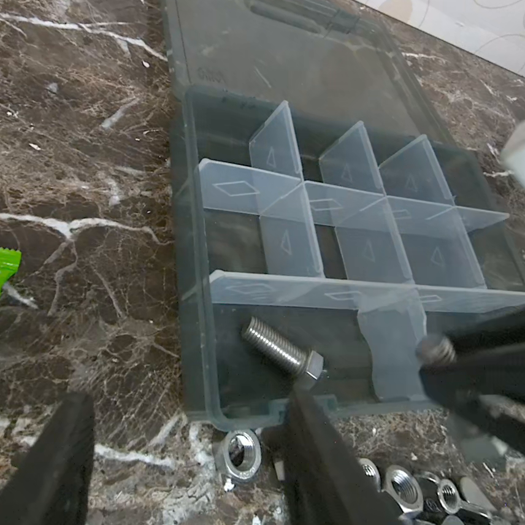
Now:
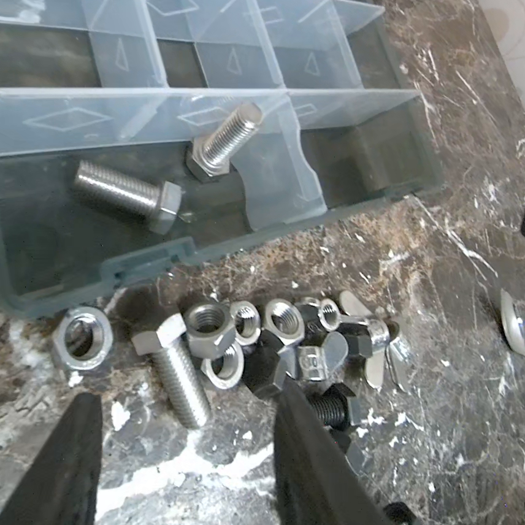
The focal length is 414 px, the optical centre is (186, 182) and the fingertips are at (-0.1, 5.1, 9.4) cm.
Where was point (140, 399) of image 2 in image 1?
[274, 521]
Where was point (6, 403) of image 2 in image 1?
[182, 487]
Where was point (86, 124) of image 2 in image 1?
[260, 292]
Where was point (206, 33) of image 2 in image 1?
[345, 221]
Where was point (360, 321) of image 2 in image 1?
[482, 512]
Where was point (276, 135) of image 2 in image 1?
[403, 316]
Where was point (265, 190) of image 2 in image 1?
[390, 362]
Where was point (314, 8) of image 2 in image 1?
[440, 212]
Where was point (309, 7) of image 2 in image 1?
[435, 211]
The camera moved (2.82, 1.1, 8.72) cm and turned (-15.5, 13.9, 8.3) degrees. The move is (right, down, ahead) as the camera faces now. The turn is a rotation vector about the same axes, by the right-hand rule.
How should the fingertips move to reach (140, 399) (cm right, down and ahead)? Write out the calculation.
Same point in image 1: (274, 521)
Lens distortion: small
Without the rotation = (274, 521) rotated by (15.5, -13.9, -8.3) degrees = (199, 352)
Disparity in x = 199 - 140 = 59 px
Pixels from centre = 199 - 186 = 13 px
Depth = (focal length · move right - pixels from centre · move ahead) / disparity = (414 · 2.82 - 13 · 8.72) / 59 = (1167.48 - 113.36) / 59 = 1054.12 / 59 = 17.9 cm
Right of the camera ≈ -2.0 cm
Down from the camera ≈ 8.8 cm
From the fingertips = (right, down, depth) - fingertips = (-2.0, 8.8, 17.9) - (-0.1, 5.1, 9.4) = (-1.9, 3.7, 8.5) cm
Between the fingers? no
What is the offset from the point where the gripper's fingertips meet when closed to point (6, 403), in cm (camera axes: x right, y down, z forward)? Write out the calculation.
Same point in image 1: (182, 487)
Lens distortion: small
Without the rotation = (182, 487) rotated by (15.5, -13.9, -8.3) degrees = (119, 348)
Disparity in x = 119 - 6 = 113 px
Pixels from centre = 119 - 186 = -67 px
Depth = (focal length · move right - pixels from centre · move ahead) / disparity = (414 · 2.82 - (-67) · 8.72) / 113 = (1167.48 - (-584.24)) / 113 = 1751.72 / 113 = 15.5 cm
Right of the camera ≈ -6.8 cm
Down from the camera ≈ 7.7 cm
From the fingertips = (right, down, depth) - fingertips = (-6.8, 7.7, 15.5) - (-0.1, 5.1, 9.4) = (-6.7, 2.6, 6.1) cm
Between the fingers? no
